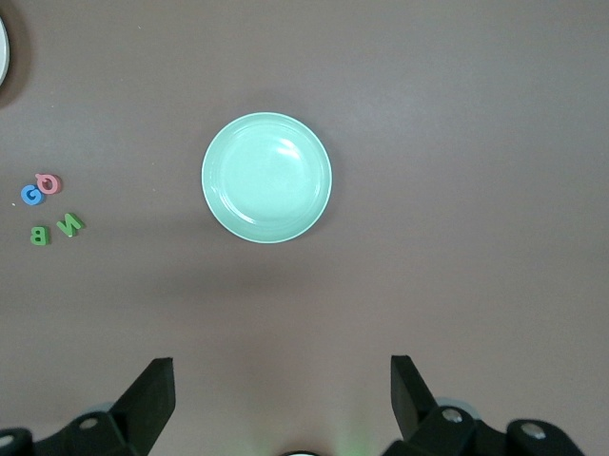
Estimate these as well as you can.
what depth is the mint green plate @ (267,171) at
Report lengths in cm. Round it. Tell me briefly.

The mint green plate @ (267,171) sits 58 cm from the camera.

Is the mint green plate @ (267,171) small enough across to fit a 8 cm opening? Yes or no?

no

